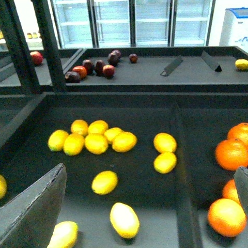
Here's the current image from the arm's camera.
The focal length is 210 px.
Looking down the gripper's axis, the fingertips are behind the mango at (124, 219) by 21.3cm.
Lining up the fingers on the mango at (124, 219) means moving them 2.9cm to the left and 33.6cm down.
